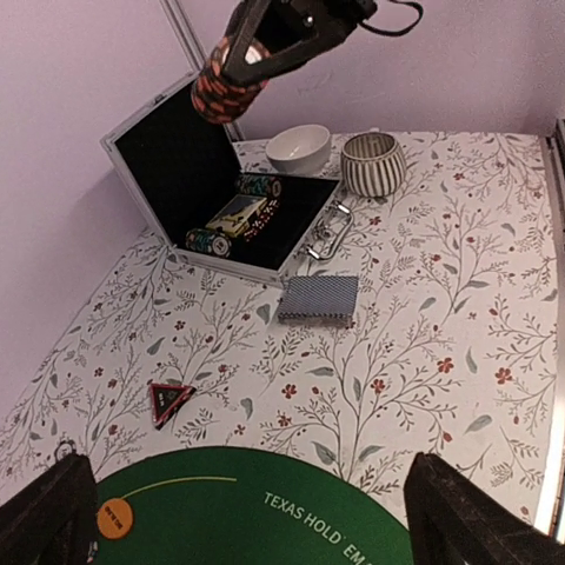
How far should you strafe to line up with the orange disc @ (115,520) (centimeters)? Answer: left by 14.8
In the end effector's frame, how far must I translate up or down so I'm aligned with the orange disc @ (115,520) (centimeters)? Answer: down by 31.4
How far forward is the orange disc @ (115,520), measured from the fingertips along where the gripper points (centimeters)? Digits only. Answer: 15.6
